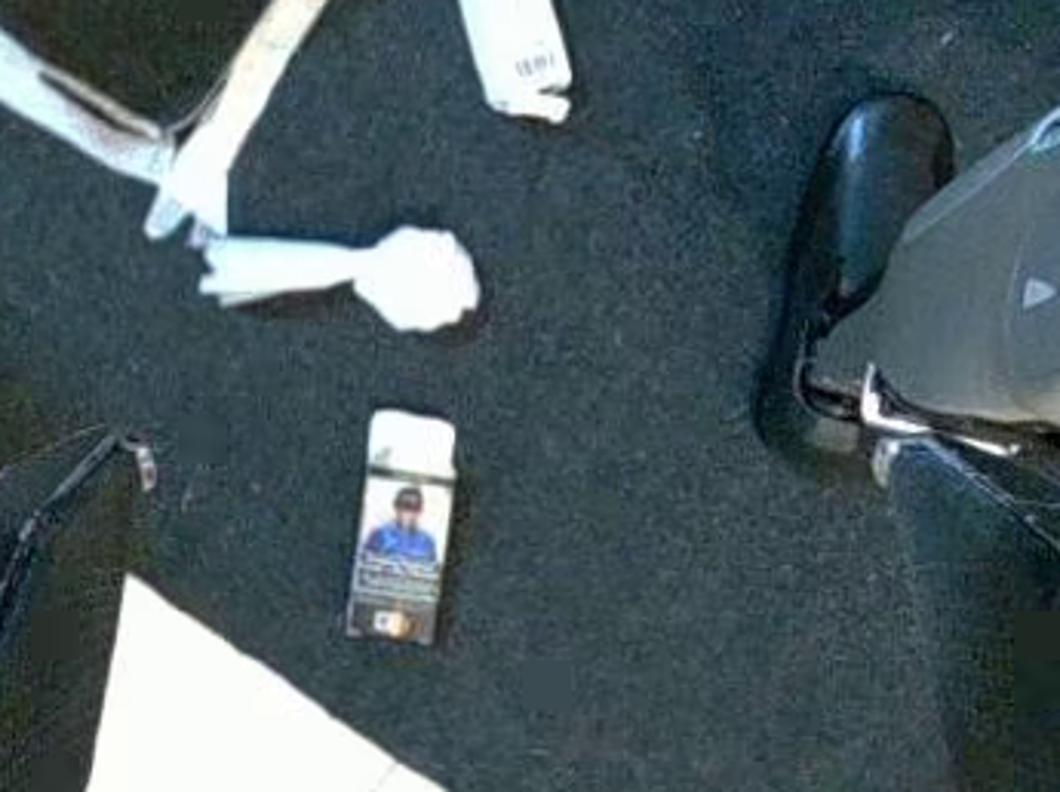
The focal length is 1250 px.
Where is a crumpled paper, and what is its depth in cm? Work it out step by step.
Pixel: (397, 274)
Edge pixels: (201, 279), (477, 279)
Size in the image = 477 - 201 = 276 px
Physical size ~ 14.7 cm
Depth = focal length * physical size / size in the image = 1250 * 14.7 / 276 = 66.6 cm
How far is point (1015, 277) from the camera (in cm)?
33.1
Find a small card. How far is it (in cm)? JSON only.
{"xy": [410, 535], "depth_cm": 67.3}
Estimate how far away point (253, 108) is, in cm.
64.6
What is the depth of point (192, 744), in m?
0.73
